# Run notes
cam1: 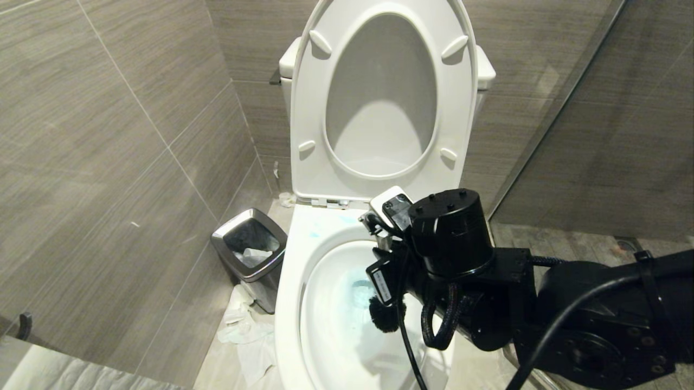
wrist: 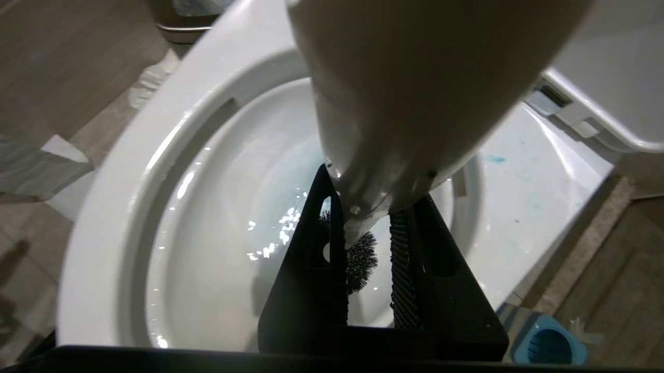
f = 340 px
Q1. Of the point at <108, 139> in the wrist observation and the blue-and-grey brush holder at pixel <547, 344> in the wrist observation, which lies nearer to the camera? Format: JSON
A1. {"value": "blue-and-grey brush holder at pixel <547, 344> in the wrist observation"}

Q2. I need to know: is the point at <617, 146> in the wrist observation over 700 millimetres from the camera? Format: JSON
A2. {"value": false}

